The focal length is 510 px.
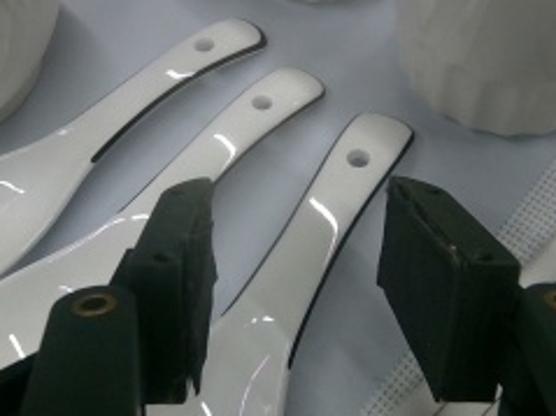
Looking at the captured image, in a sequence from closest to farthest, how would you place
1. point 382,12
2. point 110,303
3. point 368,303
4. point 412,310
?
point 110,303 → point 412,310 → point 368,303 → point 382,12

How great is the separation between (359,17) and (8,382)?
14.1 centimetres

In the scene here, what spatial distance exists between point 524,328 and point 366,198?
71 millimetres

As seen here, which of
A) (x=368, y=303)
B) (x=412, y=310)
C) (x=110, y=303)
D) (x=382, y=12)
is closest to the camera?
(x=110, y=303)

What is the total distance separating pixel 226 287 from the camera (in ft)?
0.445

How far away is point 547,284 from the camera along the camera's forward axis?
0.073 metres

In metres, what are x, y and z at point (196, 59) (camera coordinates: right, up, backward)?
(-0.025, 0.046, -0.152)

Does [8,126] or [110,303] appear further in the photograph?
[8,126]

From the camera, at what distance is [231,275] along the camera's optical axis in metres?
0.136

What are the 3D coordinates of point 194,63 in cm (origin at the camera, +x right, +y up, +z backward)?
(-2.6, 4.4, -15.1)

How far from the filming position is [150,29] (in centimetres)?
17.5

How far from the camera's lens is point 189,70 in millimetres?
150

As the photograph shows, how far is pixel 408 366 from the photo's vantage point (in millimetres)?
121

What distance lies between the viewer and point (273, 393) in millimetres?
124

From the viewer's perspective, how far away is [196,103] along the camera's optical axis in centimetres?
15.6

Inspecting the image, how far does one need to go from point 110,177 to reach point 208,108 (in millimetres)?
37

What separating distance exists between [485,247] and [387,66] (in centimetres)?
9.2

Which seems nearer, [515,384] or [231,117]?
[515,384]

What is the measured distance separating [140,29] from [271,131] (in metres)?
0.072

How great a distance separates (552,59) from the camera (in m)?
0.103

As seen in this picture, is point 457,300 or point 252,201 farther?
point 252,201

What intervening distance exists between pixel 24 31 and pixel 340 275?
11.0cm

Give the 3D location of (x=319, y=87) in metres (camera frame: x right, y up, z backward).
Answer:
(0.012, 0.036, -0.149)
